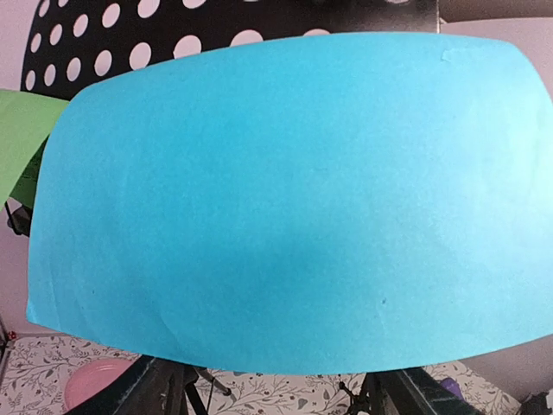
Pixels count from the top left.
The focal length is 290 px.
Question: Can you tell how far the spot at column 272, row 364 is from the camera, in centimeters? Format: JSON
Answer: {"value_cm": 7.1}

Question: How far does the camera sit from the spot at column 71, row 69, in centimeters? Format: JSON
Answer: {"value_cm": 20.4}

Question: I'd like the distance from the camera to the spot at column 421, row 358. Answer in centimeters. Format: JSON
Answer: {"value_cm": 6.3}

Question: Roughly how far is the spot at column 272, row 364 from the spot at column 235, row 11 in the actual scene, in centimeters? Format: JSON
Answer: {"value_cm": 18.5}

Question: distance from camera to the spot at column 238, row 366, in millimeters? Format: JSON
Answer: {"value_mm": 73}

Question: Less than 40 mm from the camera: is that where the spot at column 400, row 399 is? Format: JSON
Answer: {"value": false}

